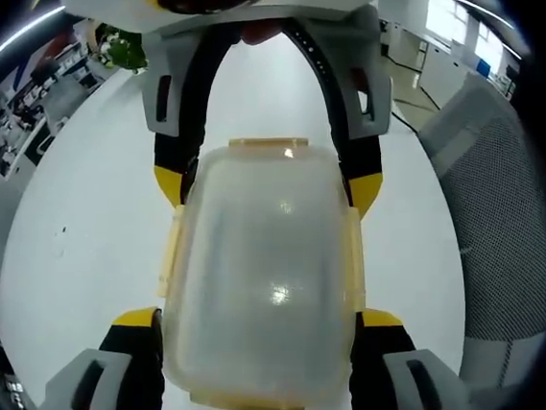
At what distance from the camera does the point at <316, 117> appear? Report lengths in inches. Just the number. 11.0
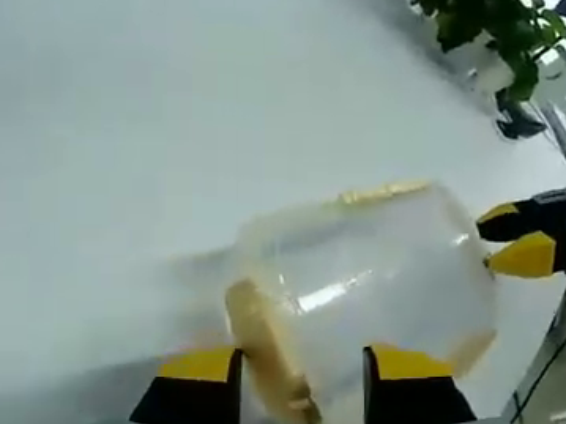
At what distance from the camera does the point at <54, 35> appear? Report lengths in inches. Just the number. 7.6
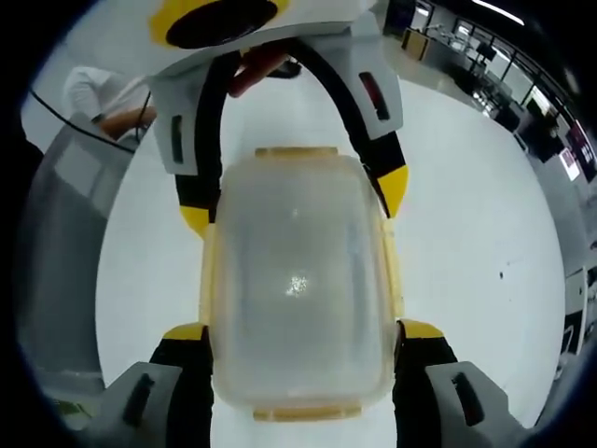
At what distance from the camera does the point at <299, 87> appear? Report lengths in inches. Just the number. 11.8
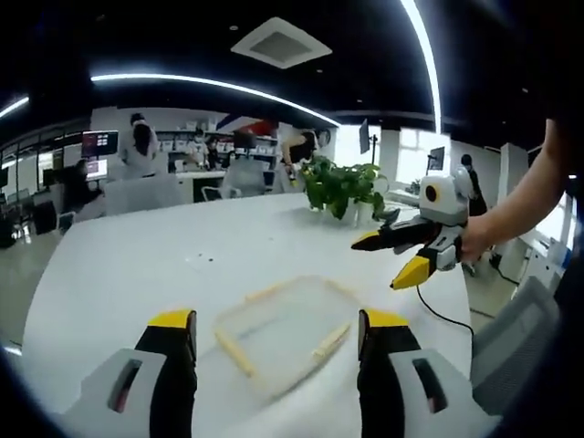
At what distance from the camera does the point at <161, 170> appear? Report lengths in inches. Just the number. 101.5
